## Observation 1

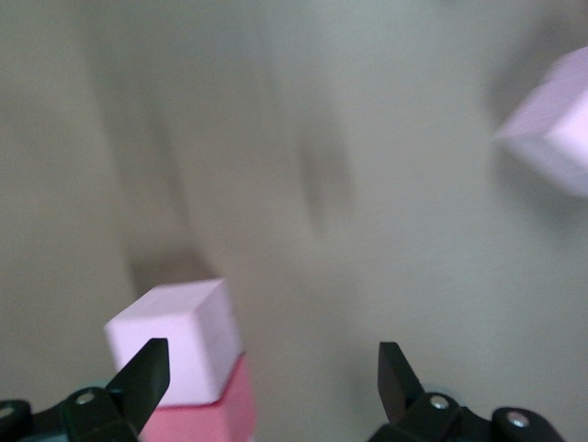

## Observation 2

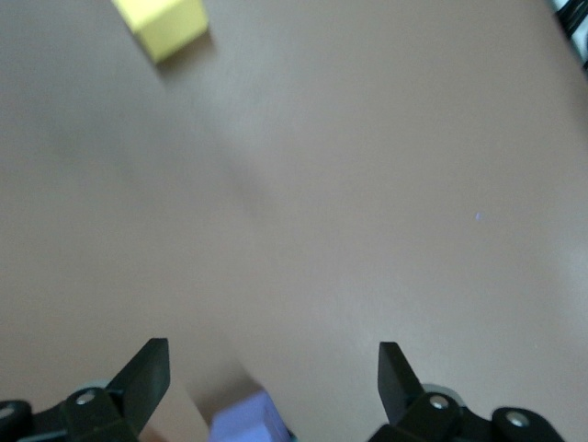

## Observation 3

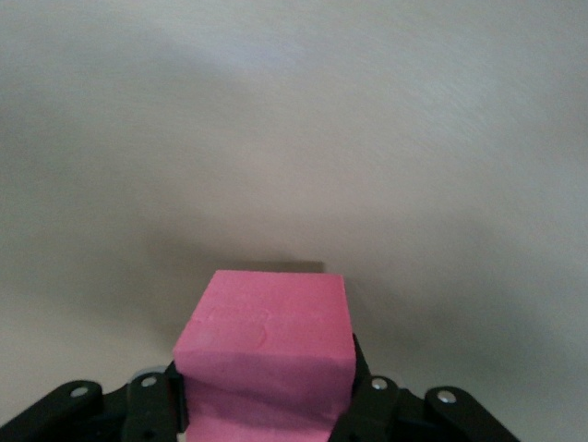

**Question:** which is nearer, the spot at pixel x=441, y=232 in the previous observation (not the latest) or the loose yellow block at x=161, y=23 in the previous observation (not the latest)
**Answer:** The loose yellow block at x=161, y=23 in the previous observation (not the latest) is nearer.

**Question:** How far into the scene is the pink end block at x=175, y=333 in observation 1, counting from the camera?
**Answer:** Roughly 0.215 metres.

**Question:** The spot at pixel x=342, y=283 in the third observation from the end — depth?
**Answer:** Around 0.258 metres.

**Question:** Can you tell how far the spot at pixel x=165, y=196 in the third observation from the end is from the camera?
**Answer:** About 0.259 metres.

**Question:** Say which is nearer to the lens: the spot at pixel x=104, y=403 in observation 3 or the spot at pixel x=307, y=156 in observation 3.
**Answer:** The spot at pixel x=104, y=403 in observation 3 is the nearer one.

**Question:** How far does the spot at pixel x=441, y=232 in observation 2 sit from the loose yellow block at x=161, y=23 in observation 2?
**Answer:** Close to 0.333 metres.

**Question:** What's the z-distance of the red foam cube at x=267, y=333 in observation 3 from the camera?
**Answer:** Depth: 0.120 metres.

